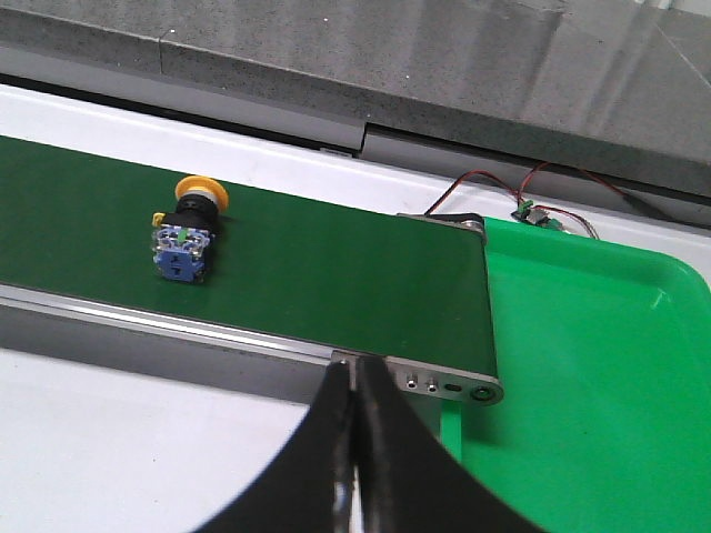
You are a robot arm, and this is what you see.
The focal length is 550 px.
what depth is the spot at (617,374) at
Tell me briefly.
455 mm or so.
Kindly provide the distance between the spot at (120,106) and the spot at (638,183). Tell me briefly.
About 590 mm apart.
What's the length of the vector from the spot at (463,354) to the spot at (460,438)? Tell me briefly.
Estimated: 54 mm.
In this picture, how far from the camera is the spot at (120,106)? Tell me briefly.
About 629 mm from the camera.
